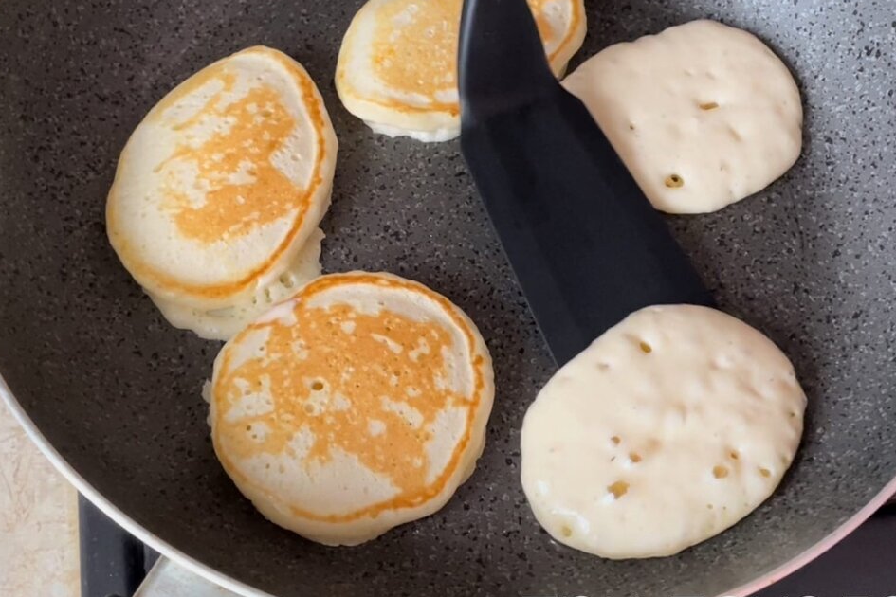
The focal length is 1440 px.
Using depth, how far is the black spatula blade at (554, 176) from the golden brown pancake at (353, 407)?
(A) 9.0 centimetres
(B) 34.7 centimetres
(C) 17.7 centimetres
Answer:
A
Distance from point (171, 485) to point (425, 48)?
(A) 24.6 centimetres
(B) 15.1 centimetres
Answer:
B
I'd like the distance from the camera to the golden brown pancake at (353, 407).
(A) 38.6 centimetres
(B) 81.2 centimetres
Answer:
A
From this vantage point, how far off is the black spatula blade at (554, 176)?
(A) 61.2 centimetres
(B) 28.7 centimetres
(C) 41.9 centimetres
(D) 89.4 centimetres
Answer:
C
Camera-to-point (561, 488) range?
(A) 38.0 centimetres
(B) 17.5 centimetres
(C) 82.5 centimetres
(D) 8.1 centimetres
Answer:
A
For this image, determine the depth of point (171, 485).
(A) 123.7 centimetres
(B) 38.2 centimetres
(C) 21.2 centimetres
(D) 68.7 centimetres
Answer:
B
